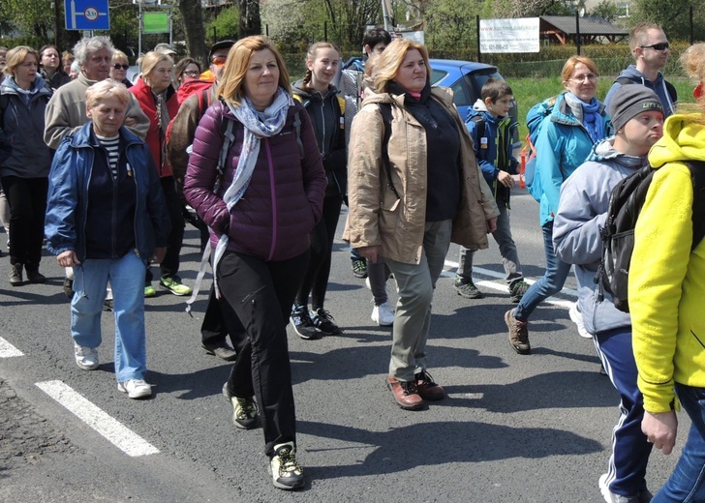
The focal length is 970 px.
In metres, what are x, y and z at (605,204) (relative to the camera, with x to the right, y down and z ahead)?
(1.04, -0.19, 3.97)

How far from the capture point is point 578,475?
14.1ft

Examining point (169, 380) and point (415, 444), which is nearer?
point (415, 444)

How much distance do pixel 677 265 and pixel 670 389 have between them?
1.22 ft

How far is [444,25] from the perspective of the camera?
3781 centimetres

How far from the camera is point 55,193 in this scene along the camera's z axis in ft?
18.3

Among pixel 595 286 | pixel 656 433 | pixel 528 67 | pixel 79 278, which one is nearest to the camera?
pixel 656 433

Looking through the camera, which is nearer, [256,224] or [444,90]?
[256,224]

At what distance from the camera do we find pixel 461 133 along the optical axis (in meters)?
5.22

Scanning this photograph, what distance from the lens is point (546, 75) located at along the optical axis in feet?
90.0

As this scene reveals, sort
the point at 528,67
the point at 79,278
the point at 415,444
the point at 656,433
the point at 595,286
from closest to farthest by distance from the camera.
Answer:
the point at 656,433 → the point at 595,286 → the point at 415,444 → the point at 79,278 → the point at 528,67

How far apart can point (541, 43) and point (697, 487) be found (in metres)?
40.0

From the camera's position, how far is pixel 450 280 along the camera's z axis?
838 cm

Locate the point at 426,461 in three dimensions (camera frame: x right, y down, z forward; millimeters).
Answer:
(346, 982, 4504)

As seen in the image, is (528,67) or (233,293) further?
(528,67)

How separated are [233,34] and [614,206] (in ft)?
168

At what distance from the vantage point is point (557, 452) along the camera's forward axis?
4.59 m

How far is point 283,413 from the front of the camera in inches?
169

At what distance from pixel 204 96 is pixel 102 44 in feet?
7.19

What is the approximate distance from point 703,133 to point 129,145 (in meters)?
3.79

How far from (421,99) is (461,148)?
14.0 inches

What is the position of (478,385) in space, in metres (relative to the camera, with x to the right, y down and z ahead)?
(0.73, 0.78, 5.60)

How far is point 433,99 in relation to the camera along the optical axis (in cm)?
517
